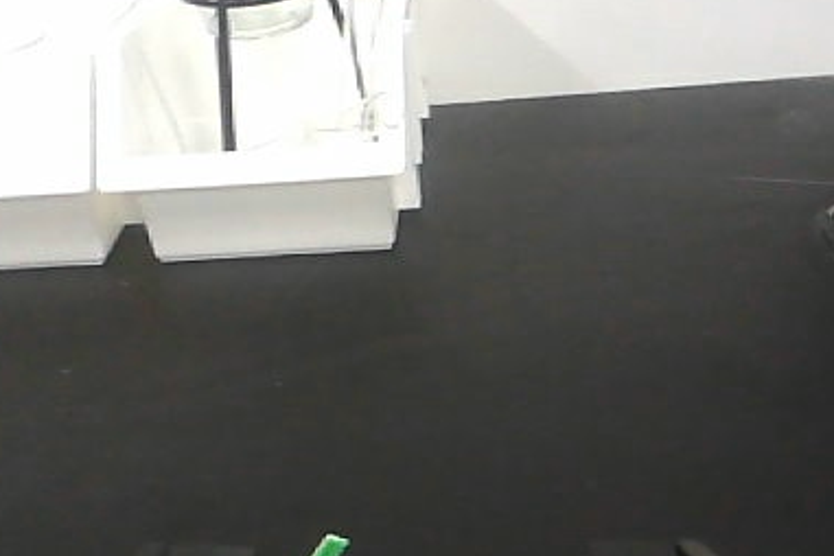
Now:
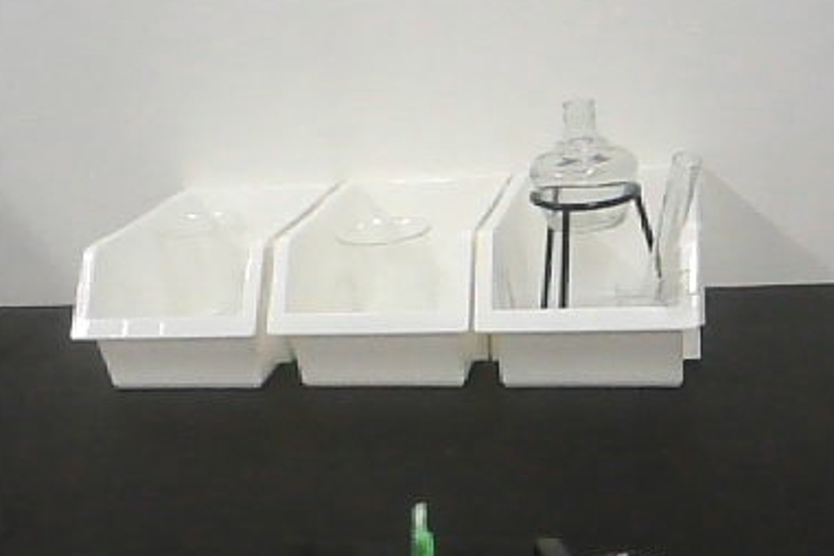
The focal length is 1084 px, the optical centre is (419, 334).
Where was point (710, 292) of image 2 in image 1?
[435, 112]
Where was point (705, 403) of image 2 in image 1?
[426, 271]
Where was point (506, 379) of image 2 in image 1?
[161, 251]
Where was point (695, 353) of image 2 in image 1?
[412, 201]
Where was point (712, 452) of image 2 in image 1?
[426, 347]
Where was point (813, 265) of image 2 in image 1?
[565, 70]
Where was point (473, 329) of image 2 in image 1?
[97, 189]
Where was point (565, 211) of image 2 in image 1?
[222, 8]
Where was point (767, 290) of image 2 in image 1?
[511, 104]
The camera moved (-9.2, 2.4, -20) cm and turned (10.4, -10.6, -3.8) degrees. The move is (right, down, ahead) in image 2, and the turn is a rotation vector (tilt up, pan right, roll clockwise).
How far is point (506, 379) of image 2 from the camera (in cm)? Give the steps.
In image 1: (161, 251)
Lens distortion: small
Corrected for the turn = (161, 251) rotated by (-10.4, 10.6, 3.8) degrees = (366, 438)
Shift in x = 366 - 506 = -140 px
Pixels from centre = 366 - 419 = -53 px
Depth = (focal length · move right - pixels from centre · move ahead) / shift = (1084 · (-9.2) - (-53) · (-20)) / (-140) = (-9972.8 - 1060) / (-140) = -11032.8 / (-140) = 78.8 cm
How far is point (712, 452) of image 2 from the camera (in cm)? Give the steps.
In image 1: (426, 347)
Lens distortion: small
Corrected for the turn = (426, 347) rotated by (-10.4, 10.6, 3.8) degrees = (624, 556)
Shift in y = 556 - 452 = 104 px
Pixels from centre = 556 - 334 = 222 px
Depth = (focal length · move down - pixels from centre · move ahead) / shift = (1084 · 2.4 - 222 · (-20)) / 104 = (2601.6 - (-4440)) / 104 = 7041.6 / 104 = 67.7 cm
